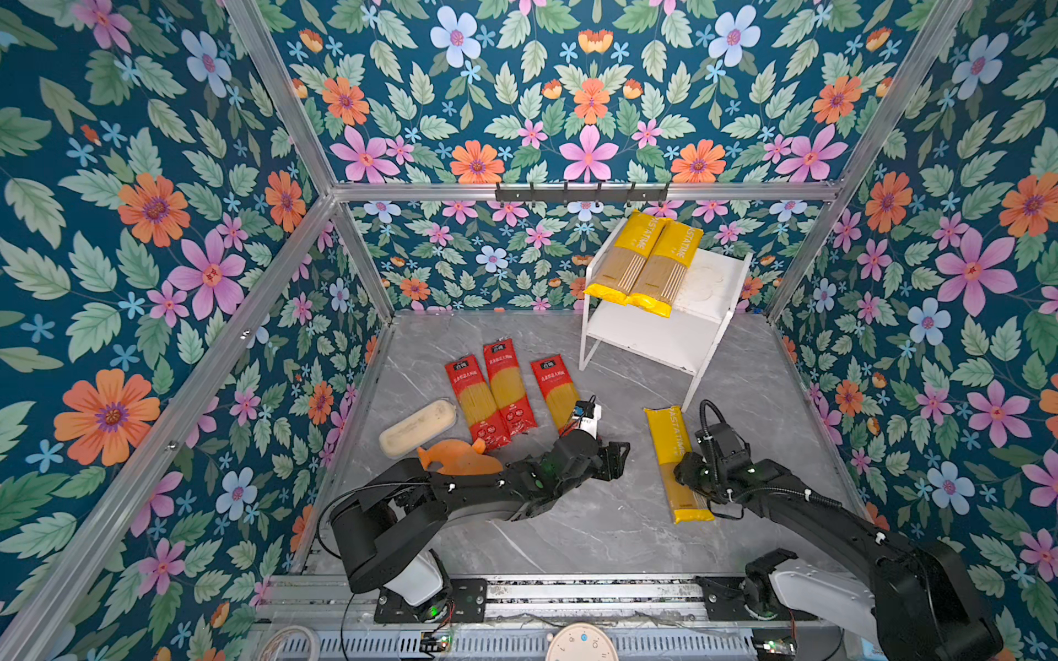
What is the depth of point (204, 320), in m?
0.65
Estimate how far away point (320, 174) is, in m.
0.91
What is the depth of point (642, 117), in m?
0.83
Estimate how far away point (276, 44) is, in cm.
74.5
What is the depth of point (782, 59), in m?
0.75
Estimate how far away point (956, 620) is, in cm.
42.0
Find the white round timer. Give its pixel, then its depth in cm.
(582, 641), 69.5 cm
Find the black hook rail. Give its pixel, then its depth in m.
(565, 195), 0.927 m
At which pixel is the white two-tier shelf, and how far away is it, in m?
(702, 314), 0.775 m
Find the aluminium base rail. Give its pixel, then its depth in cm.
(521, 597), 77.1 cm
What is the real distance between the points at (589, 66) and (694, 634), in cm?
106.3
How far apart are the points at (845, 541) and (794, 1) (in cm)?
85.3
